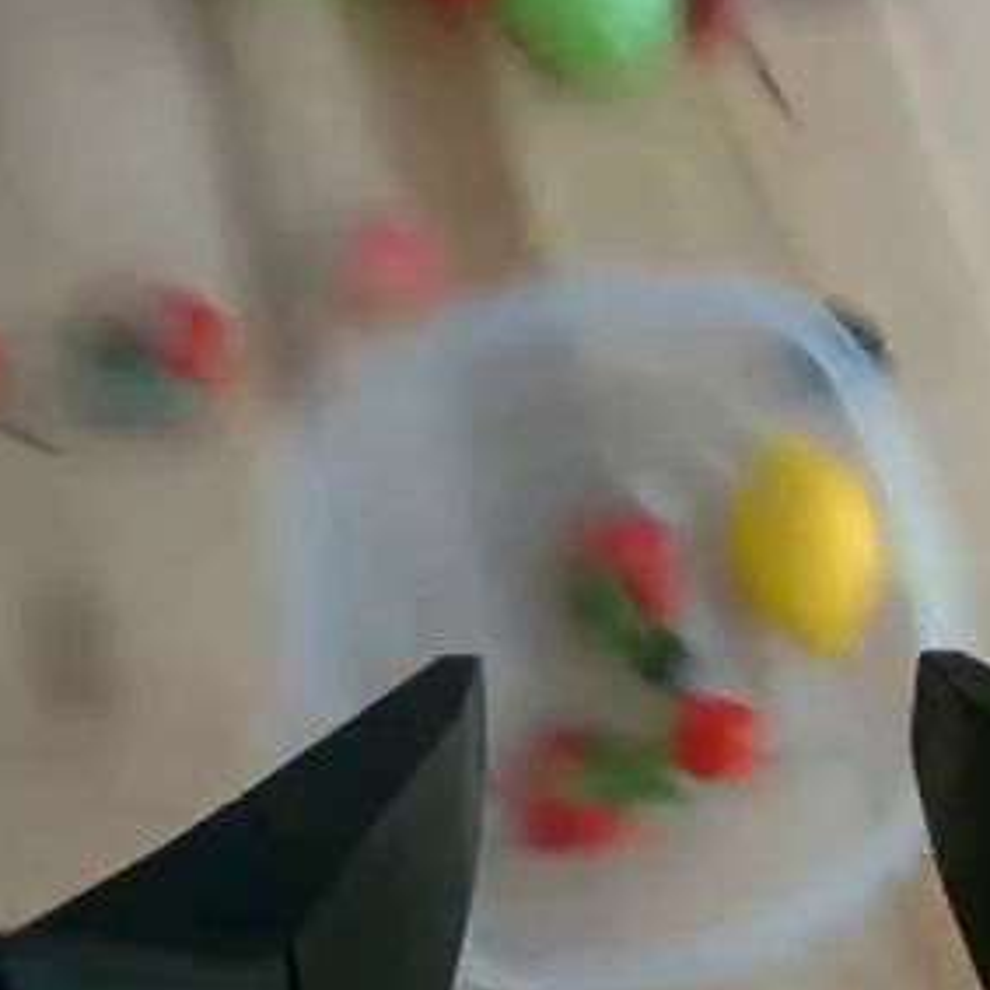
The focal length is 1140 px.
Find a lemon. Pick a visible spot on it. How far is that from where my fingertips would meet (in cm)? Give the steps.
Where the fingertips would meet: at (706, 703), depth: about 10.9 cm
Lemon: at (806, 547), depth: about 29.2 cm
Ahead = object depth - fingertip depth = 29.2 - 10.9 = 18.3 cm
Right of the fingertips: about 4.4 cm
Down from the fingertips: about -0.9 cm
Straight-line distance = sqrt(ahead^2 + right^2 + down^2) = sqrt(18.3^2 + 4.4^2 + (-0.9)^2) = 18.8 cm
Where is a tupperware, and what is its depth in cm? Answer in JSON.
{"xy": [383, 470], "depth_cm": 31.8}
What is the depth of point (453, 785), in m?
0.089
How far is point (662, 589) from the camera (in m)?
0.323
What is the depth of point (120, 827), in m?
0.297
